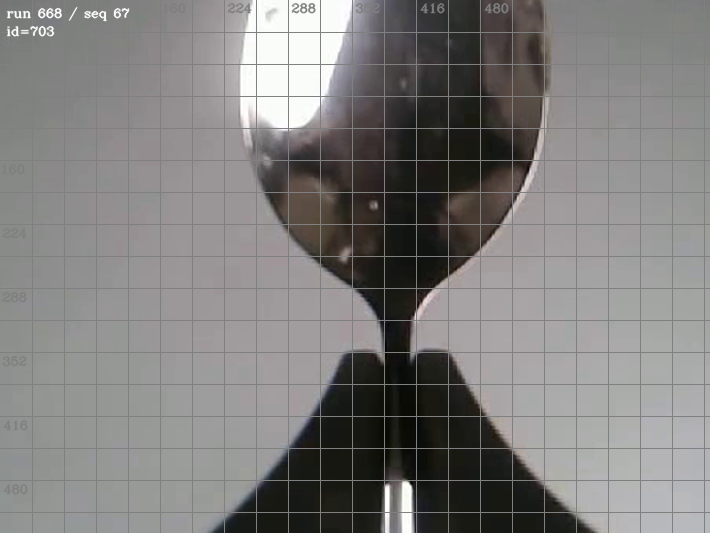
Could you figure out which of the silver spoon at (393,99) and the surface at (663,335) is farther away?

surface at (663,335)

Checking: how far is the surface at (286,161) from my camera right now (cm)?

10.4

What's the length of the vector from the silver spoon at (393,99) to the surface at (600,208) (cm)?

50.5

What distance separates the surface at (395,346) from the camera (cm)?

11.2

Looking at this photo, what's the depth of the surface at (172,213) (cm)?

59.3

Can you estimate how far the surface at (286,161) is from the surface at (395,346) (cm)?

3.1

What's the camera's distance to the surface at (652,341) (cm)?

58.3

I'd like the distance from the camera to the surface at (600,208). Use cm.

57.3

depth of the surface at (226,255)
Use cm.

59.5

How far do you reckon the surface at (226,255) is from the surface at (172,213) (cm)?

5.2

